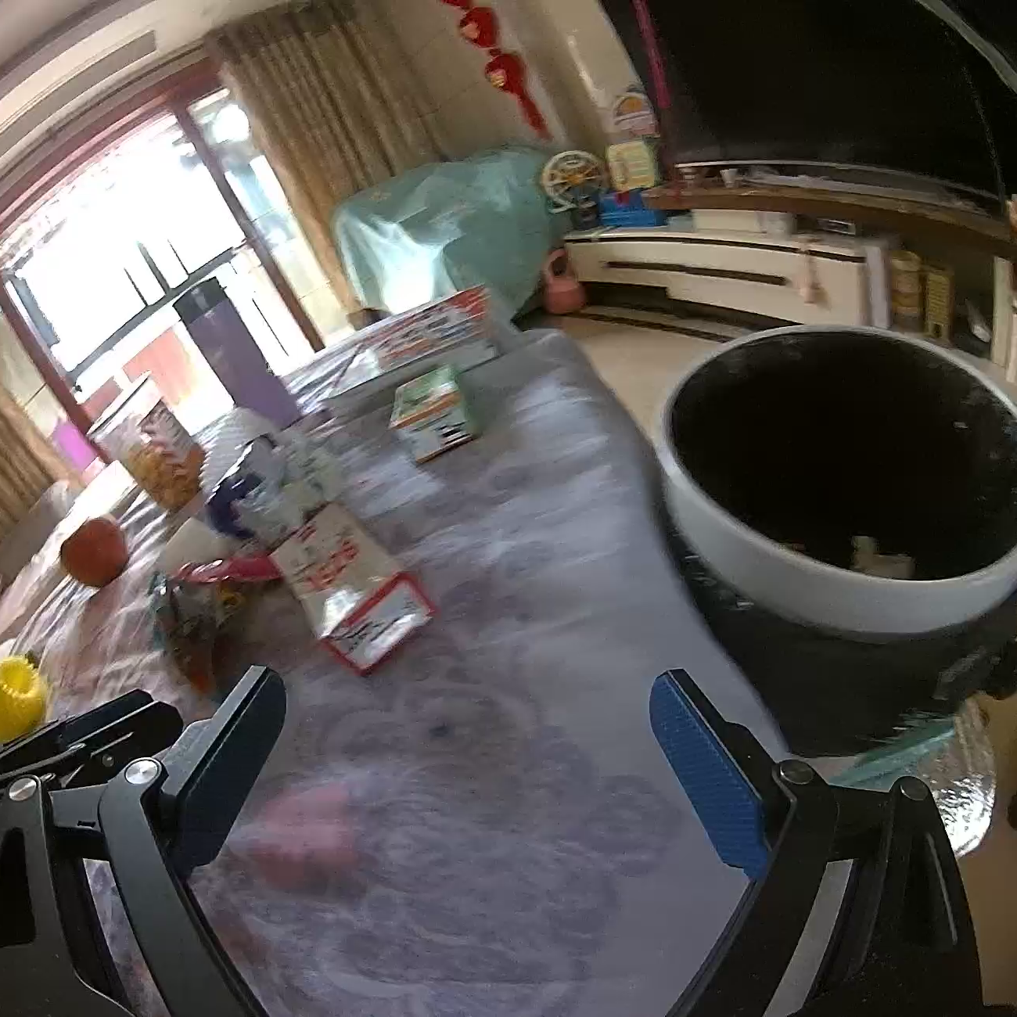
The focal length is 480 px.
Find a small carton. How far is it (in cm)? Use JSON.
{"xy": [434, 422], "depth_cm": 28.9}
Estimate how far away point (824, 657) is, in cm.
11.9
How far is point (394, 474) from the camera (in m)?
0.304
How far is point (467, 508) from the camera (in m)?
0.244
